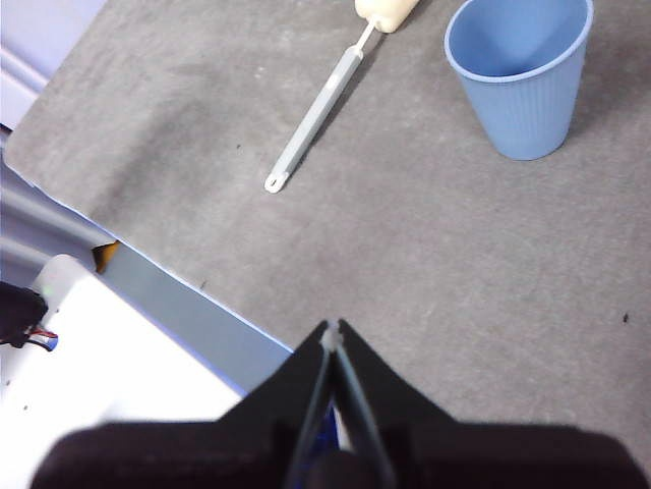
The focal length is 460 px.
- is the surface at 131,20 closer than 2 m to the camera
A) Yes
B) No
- A
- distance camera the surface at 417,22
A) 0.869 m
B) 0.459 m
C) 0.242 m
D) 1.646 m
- B
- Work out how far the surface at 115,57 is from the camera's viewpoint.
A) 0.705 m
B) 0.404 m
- A
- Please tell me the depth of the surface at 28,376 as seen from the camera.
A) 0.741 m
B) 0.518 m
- B
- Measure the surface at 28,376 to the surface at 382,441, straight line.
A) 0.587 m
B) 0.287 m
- A
